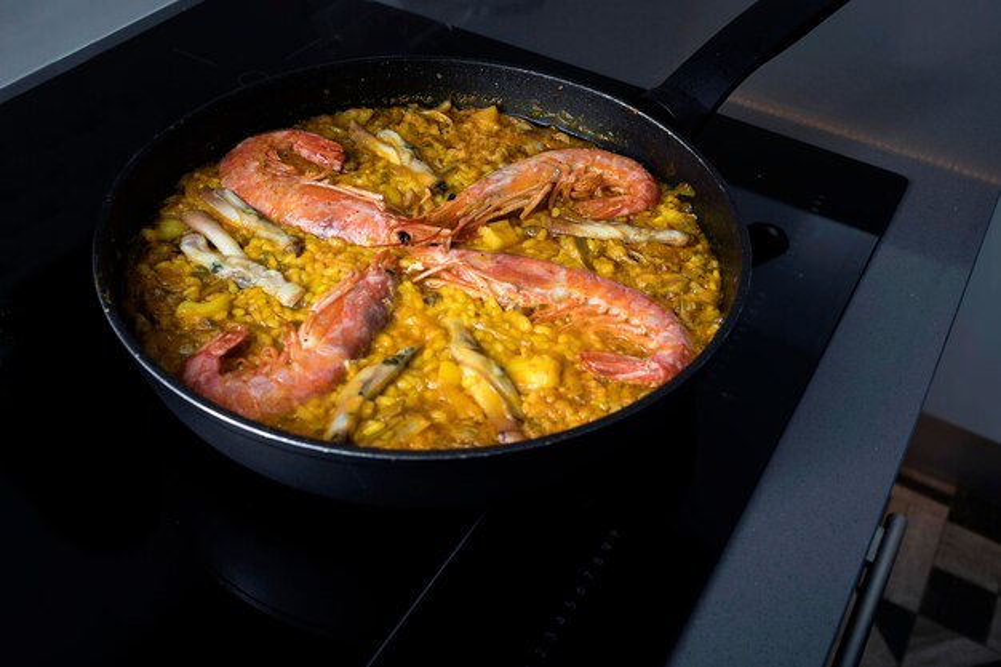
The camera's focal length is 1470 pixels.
Which sits closer to the camera, point <833, 210> or point <146, 539>, in this frame?
A. point <146, 539>
B. point <833, 210>
A
What's the depth to the paella rice @ <416, 301>?
A. 24.7in
B. 13.5in
C. 7.4in
A
depth of point <661, 104>
A. 135.8in
B. 46.4in
C. 27.1in
D. 79.4in
C
is point <586, 351> further away than 9.9in from cam
A. No
B. Yes
B
Based on this photo, what's the distance between point <146, 539> and the paella rice @ <416, 301>?
A. 3.1in
B. 5.9in
B
need distance point <833, 210> to point <661, 104>
A. 2.8in
B. 4.4in
C. 7.0in
B
